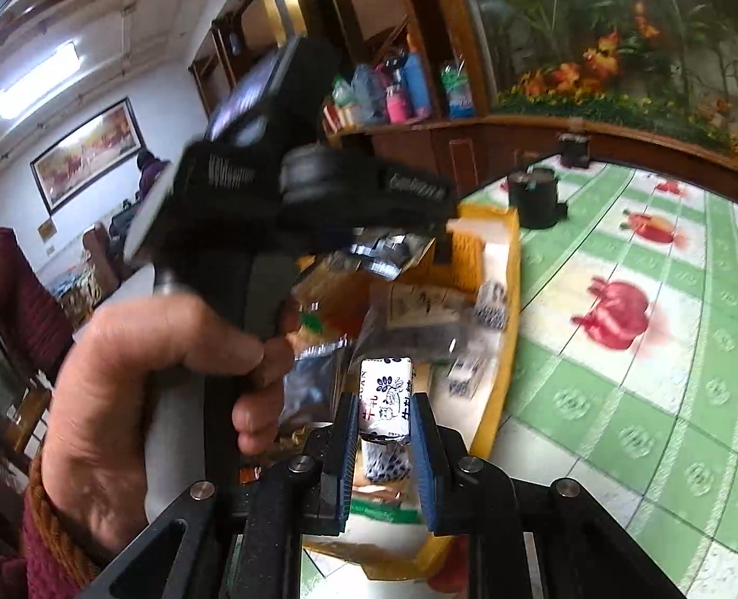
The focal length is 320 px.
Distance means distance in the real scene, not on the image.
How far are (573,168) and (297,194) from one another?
567 mm

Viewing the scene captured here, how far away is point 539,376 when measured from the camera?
0.18m

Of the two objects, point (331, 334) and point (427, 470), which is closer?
point (427, 470)

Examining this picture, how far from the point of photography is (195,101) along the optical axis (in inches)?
143.42

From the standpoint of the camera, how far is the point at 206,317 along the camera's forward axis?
0.09 metres

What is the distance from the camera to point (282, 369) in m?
0.12

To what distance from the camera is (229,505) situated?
0.203 feet

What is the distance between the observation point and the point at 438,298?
0.638ft

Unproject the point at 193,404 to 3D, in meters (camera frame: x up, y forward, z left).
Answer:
(-0.034, 0.092, 0.059)

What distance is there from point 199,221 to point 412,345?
134 millimetres

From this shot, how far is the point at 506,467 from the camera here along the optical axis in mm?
141

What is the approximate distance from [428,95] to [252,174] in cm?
159.8

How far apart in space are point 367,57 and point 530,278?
7.039 feet

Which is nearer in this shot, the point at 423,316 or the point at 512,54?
the point at 423,316

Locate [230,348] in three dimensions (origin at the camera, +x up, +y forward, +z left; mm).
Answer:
(-15, 94, 43)

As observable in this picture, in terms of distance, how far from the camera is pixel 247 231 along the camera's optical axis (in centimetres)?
8.9

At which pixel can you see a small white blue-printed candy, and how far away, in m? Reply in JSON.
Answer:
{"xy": [385, 396], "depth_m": 0.125}
